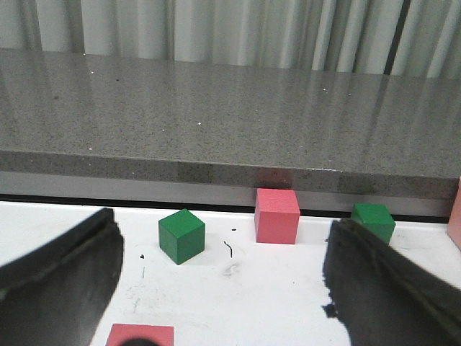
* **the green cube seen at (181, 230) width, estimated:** 7.5 cm
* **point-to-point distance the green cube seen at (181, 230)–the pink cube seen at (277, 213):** 14.1 cm
